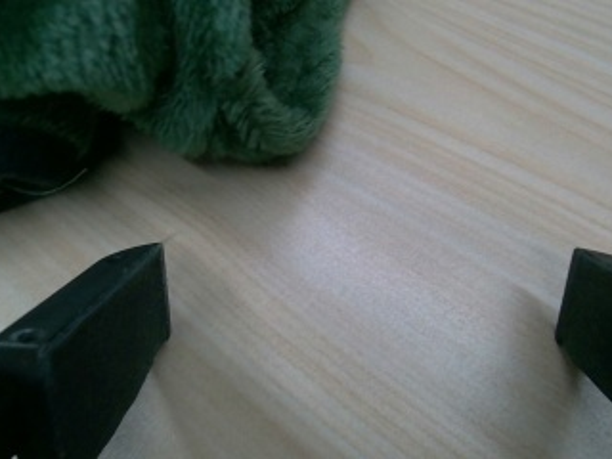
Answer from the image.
Prompt: Looking at this photo, is the spot at pixel (362, 272) farther from the camera than the spot at pixel (605, 354)?
Options: Yes | No
Response: Yes

Prompt: Looking at this photo, is the spot at pixel (503, 176) farther from the camera than the plush at (203, 65)?
Options: No | Yes
Response: Yes

Prompt: Looking at this photo, is the spot at pixel (588, 341) farther from the camera than the spot at pixel (343, 163)?
Options: Yes | No
Response: No

Prompt: distance camera the spot at pixel (148, 27)
Options: 3.1 cm | 8.1 cm | 5.0 cm
Response: 8.1 cm

